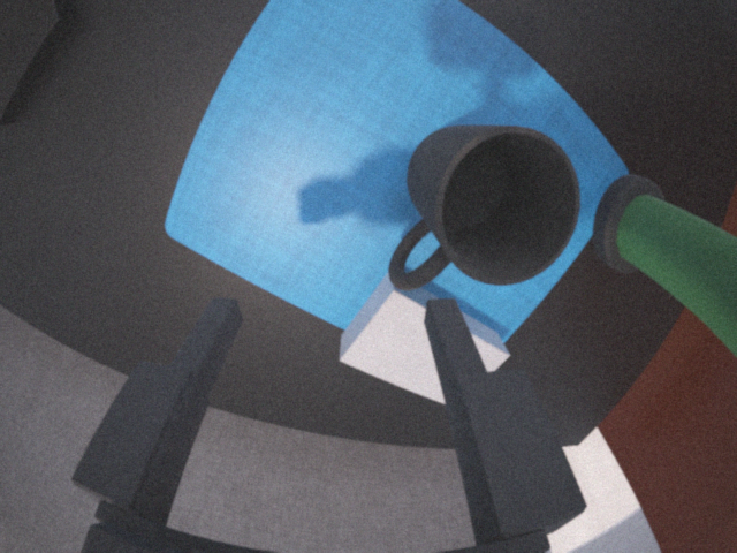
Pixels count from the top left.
### does the surface at (43,389) sit closer to the lens than the mug seen at (488,204) does
1: Yes
2: No
2: No

### how far away is the box seen at (403,340) from the camera in this shot
1: 10.7 centimetres
2: 22.2 centimetres
2: 22.2 centimetres

### depth from camera for the surface at (537,245)
1: 7.3 centimetres
2: 31.5 centimetres
3: 65.3 centimetres
4: 15.2 centimetres
4: 15.2 centimetres

### Which is farther out, the surface at (355,430) or the surface at (282,470)?
1: the surface at (282,470)
2: the surface at (355,430)
1: the surface at (282,470)

### Answer this for the image: the surface at (54,427) closer to the camera than the surface at (181,134)?
1: No
2: Yes
1: No

### Give me the range from the camera to the surface at (408,502).
1: 100.9 centimetres
2: 218.4 centimetres
3: 46.6 centimetres
4: 472.9 centimetres
3: 46.6 centimetres

### What distance separates the box seen at (403,340) from the mug seen at (488,204)?
1: 35.7 centimetres
2: 11.6 centimetres
3: 20.4 centimetres
2: 11.6 centimetres

